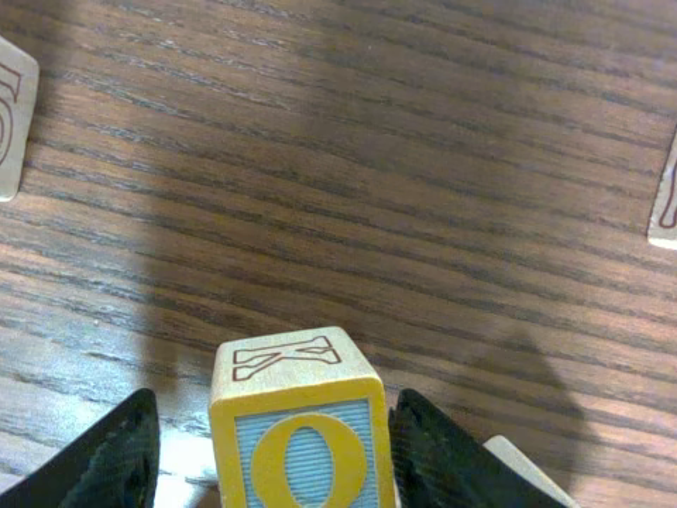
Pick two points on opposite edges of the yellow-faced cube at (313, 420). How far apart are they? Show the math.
Physical size ~ 2.8 cm
Endpoints: (212, 429), (385, 415)
Size in the image = sqrt((385 - 212)**2 + (429 - 415)**2) = 174 px
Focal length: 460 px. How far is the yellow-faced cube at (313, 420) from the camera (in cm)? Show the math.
Depth = focal length * physical size / size in the image = 460 * 2.8 / 174 = 7.4 cm
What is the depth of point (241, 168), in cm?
10.0
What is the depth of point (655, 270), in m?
0.11
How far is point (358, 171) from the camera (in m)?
0.10
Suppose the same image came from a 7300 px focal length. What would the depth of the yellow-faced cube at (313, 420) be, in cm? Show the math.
Depth = focal length * physical size / size in the image = 7300 * 2.8 / 174 = 117.5 cm
